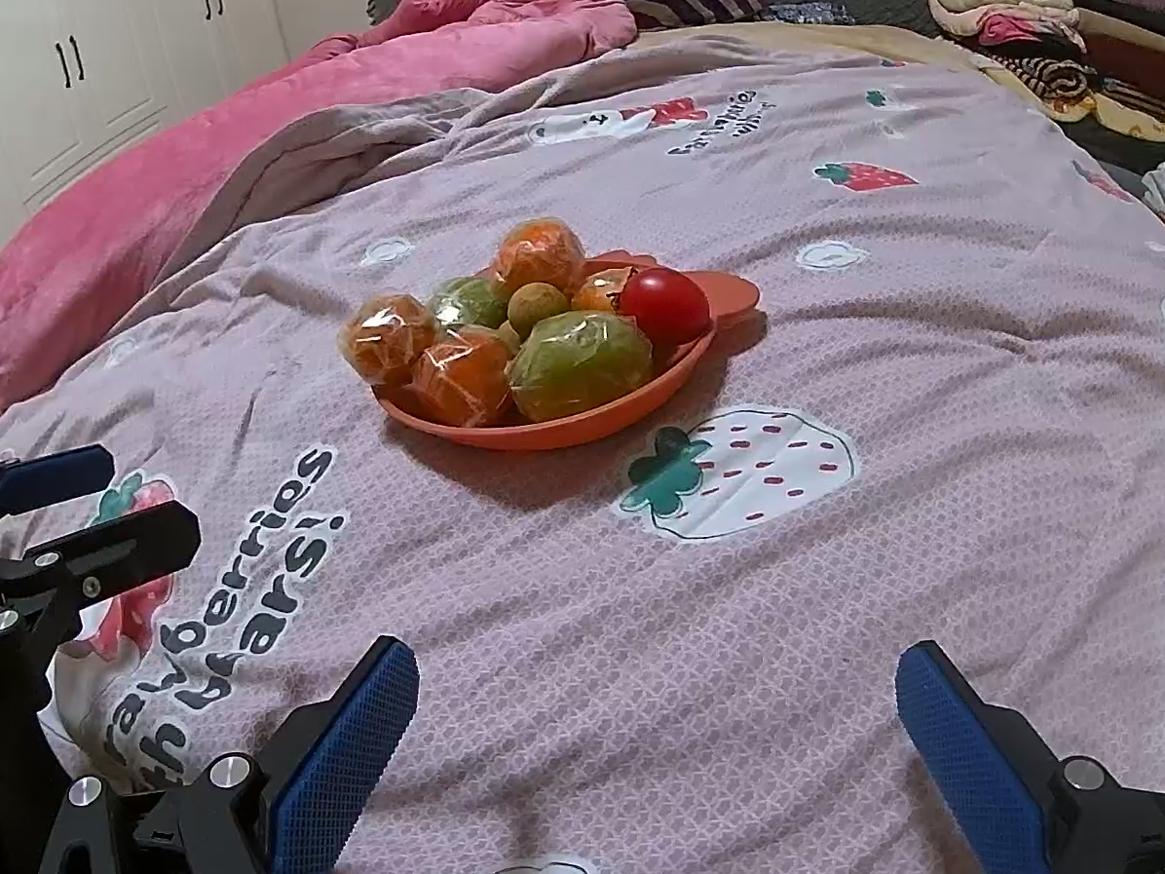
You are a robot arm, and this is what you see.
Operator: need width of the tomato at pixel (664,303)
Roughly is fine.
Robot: 3 centimeters
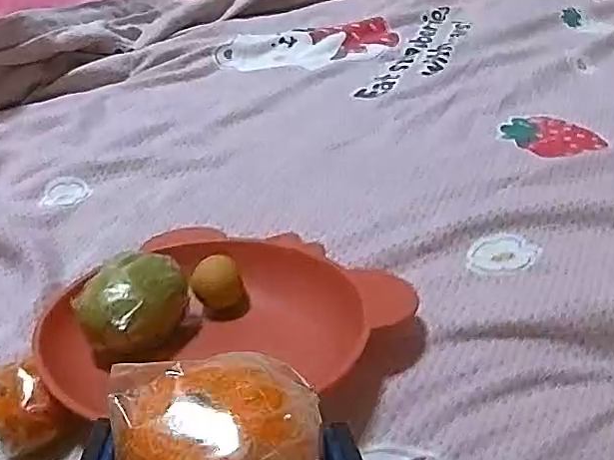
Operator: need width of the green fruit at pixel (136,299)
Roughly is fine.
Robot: 5 centimeters
